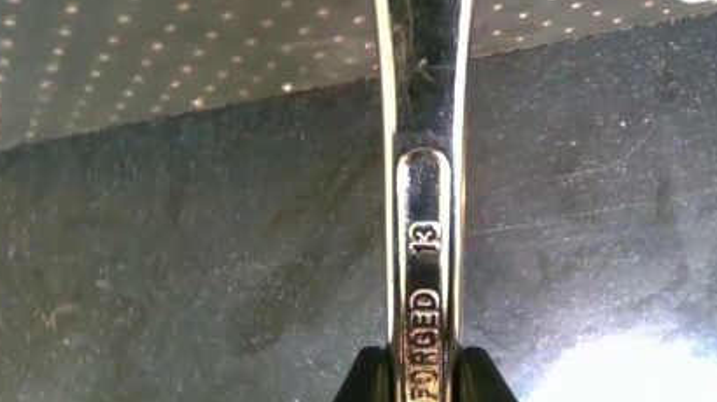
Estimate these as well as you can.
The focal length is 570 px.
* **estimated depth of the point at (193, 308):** 13.0 in
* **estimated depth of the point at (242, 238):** 12.9 in
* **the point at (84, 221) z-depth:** 13.8 in
